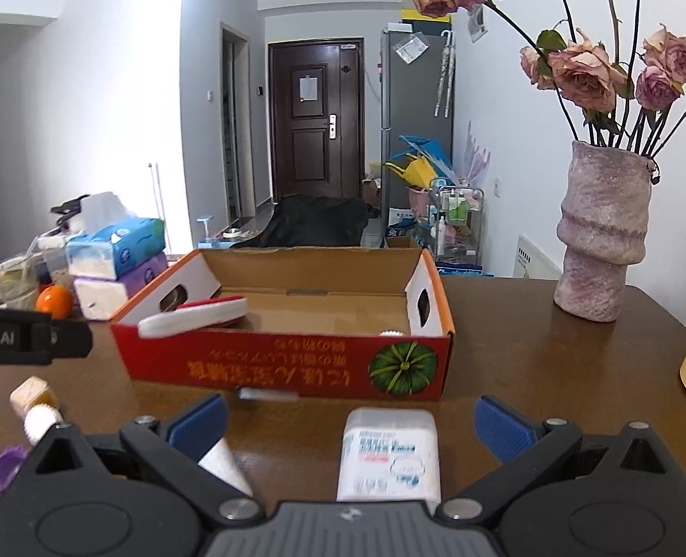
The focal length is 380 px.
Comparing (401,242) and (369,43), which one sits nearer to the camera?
(401,242)

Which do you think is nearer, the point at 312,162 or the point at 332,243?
the point at 332,243

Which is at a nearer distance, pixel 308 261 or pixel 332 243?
pixel 308 261

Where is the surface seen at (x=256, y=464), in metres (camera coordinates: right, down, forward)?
(-0.067, 0.141, 0.260)

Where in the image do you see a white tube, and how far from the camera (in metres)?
[224, 465], 0.226 metres

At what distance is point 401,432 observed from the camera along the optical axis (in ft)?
0.774

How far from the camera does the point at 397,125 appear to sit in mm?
2796

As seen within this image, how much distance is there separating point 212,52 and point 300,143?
190.4cm

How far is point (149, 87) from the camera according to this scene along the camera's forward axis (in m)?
2.303

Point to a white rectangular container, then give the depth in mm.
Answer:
(390, 455), 218 mm

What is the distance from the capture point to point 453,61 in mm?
2501

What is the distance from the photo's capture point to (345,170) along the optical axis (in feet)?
15.172

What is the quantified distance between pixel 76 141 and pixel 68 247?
2969 millimetres

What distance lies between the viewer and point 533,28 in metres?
1.081

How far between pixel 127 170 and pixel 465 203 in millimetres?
2459

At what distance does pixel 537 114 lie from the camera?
1.190 m

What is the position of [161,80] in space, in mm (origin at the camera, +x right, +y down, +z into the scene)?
(-1327, -1476, 2287)

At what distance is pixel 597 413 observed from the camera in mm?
288

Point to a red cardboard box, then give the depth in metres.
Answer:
[270,366], 0.322 metres

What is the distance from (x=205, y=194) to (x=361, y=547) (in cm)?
326.8
